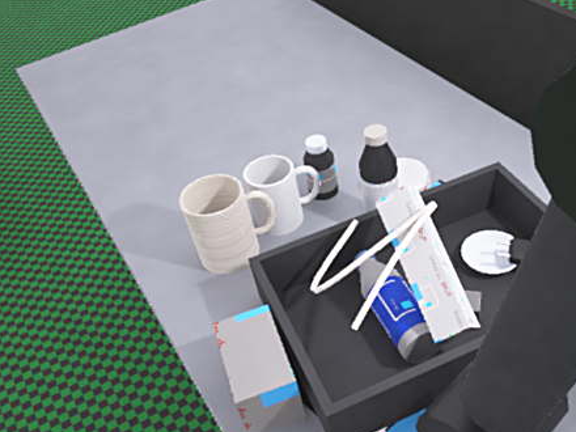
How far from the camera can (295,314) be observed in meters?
0.844

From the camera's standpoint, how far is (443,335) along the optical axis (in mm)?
694

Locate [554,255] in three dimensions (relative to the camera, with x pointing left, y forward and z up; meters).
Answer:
(-0.153, 0.358, -0.023)

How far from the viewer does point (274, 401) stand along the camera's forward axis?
69.0 cm

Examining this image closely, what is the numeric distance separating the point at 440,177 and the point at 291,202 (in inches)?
9.83

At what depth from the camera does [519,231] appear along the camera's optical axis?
88.4 centimetres

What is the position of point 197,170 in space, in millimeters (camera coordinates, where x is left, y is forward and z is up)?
(156, 1127, 77)

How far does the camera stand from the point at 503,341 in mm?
443

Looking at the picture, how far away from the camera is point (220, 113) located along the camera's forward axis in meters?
1.255

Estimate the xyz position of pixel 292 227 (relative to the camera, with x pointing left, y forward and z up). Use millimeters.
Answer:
(-8, 966, -17)

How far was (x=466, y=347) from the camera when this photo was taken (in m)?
0.674

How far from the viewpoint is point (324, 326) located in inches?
32.30

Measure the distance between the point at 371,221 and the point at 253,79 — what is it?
1.909 feet

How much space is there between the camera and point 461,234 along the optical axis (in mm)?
901
